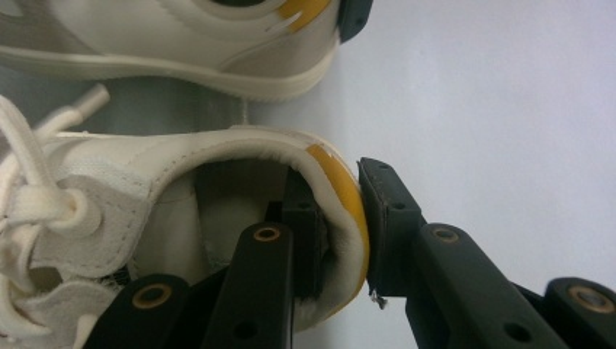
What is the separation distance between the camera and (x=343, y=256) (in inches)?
3.24

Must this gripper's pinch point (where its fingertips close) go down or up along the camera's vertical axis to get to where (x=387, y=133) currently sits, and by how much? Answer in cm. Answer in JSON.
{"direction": "up", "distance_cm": 2.9}

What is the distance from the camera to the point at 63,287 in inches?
3.31

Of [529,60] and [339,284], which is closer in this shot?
[339,284]

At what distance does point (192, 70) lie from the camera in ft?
0.39

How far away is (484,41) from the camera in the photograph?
16.6 cm

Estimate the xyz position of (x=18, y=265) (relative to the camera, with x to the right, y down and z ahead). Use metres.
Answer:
(-0.077, 0.024, 0.084)

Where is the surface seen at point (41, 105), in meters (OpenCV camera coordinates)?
(-0.151, -0.039, 0.177)

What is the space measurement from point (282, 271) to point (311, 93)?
12.3 cm

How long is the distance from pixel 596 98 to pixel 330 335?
0.567 feet

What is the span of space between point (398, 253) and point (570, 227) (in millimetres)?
117

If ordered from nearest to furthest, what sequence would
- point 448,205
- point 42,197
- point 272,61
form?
point 42,197 → point 272,61 → point 448,205

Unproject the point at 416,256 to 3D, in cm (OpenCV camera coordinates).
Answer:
(2.5, 1.9, 7.2)

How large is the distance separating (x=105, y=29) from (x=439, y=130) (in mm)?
145

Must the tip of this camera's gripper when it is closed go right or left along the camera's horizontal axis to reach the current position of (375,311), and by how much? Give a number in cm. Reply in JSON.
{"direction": "right", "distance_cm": 2.1}

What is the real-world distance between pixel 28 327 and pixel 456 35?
0.21m

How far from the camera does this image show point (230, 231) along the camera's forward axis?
118 millimetres

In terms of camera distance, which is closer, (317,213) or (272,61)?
(317,213)

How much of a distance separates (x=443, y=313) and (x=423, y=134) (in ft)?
0.38

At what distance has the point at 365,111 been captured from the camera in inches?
6.41

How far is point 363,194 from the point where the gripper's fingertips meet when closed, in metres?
0.02

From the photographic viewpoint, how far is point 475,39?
0.17 meters

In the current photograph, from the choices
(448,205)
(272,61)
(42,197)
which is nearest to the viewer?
(42,197)

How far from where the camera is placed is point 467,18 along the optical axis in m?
0.17

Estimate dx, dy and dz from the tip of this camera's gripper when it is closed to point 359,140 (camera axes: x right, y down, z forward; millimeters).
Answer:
(16, -25, 46)

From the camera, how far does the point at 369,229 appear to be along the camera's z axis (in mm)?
86

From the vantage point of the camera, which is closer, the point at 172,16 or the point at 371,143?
the point at 172,16
